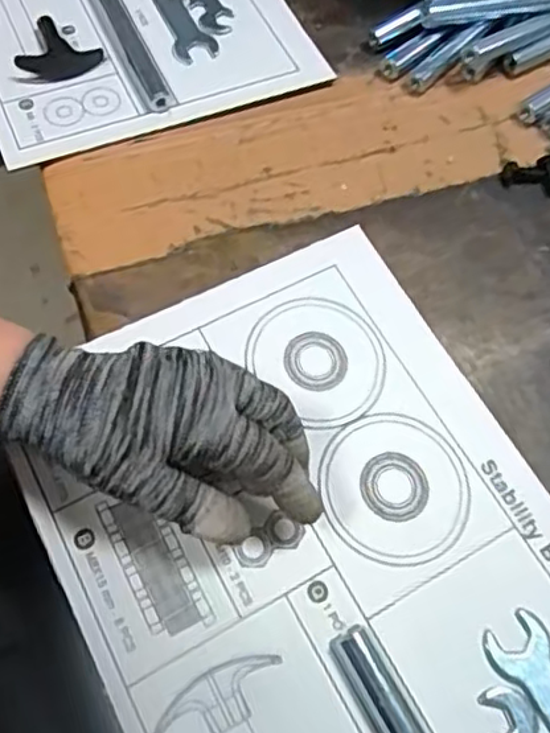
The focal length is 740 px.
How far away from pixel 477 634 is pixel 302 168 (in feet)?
0.894

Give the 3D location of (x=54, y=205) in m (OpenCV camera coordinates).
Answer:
(-0.131, -0.096, 0.423)

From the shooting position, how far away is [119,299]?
0.402 m

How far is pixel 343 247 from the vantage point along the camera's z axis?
42.0cm

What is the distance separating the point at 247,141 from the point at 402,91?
0.385 ft

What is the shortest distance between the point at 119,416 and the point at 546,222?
298 millimetres

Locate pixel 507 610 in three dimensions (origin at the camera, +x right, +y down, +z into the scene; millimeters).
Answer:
(104, 108, 359)

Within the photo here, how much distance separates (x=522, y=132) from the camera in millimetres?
490

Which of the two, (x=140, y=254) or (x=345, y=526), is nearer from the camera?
(x=345, y=526)

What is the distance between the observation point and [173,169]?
0.438 meters

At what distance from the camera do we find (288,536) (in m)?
0.359

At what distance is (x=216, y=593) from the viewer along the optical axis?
34.4cm

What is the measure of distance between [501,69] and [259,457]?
35.1 cm

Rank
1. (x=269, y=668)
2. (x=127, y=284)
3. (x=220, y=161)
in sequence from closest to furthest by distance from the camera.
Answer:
1. (x=269, y=668)
2. (x=127, y=284)
3. (x=220, y=161)

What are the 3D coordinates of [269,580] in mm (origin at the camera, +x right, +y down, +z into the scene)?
(-4, 95, 350)

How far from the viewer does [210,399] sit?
312 millimetres

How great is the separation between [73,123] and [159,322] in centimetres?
15.4

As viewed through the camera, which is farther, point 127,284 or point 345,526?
point 127,284

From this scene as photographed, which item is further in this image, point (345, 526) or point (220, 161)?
point (220, 161)

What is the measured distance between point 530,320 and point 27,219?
3.221 feet

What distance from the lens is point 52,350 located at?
1.040ft

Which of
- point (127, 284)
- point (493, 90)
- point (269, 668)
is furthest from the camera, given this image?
point (493, 90)

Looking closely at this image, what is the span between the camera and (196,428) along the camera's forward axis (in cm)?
30.8
